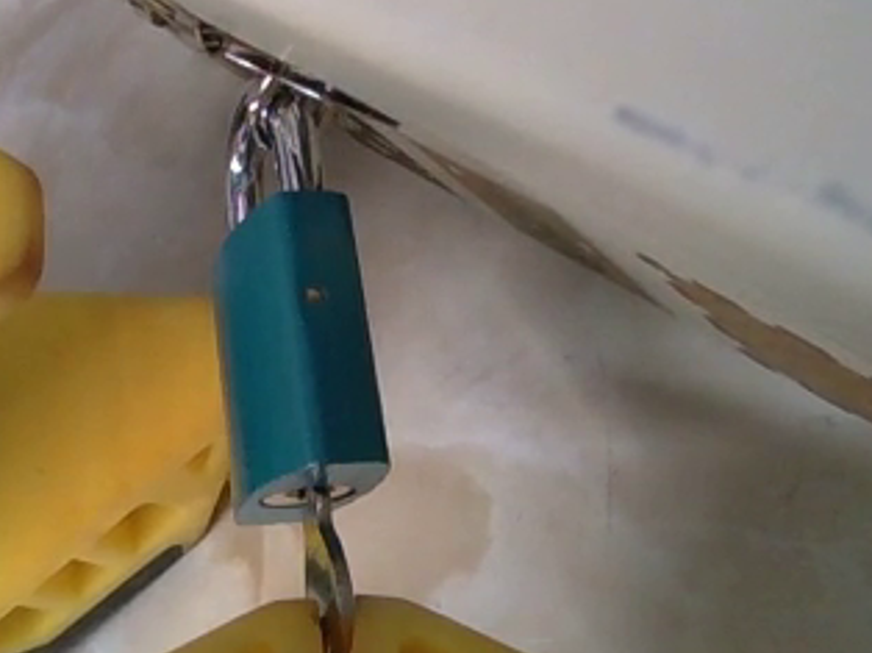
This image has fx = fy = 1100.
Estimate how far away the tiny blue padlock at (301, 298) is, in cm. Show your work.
Actual span ≈ 1.3 cm
Edges: (217, 307), (361, 293)
Span in the image = √((361 − 217)² + (307 − 293)²) = 145 px
Distance from the camera = focal length × actual span ÷ span in the image = 1100 × 1.3 ÷ 145 = 9.9 cm
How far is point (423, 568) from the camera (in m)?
0.134
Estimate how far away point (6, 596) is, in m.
0.145
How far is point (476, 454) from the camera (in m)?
0.136
